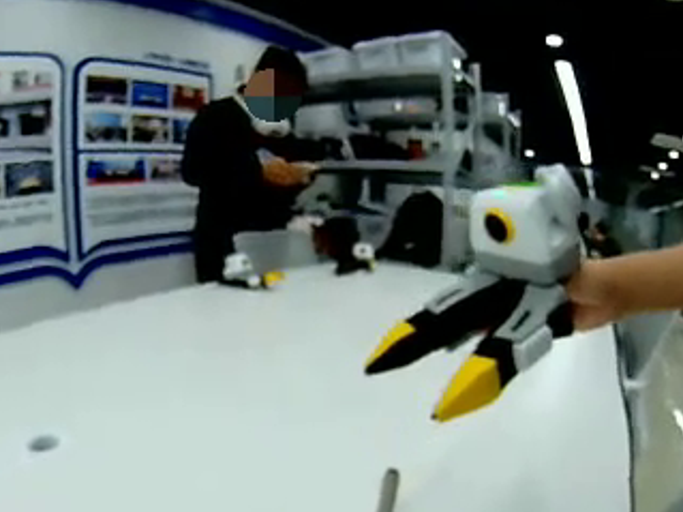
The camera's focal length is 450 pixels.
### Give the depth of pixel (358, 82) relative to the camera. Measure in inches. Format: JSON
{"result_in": 106.1}

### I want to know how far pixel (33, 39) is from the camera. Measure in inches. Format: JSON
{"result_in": 68.0}

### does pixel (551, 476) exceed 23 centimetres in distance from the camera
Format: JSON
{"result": true}

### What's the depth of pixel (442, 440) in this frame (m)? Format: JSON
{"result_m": 0.503}

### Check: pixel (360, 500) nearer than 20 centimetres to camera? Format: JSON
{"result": false}

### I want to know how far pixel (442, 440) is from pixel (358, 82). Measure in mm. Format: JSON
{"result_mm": 2546}

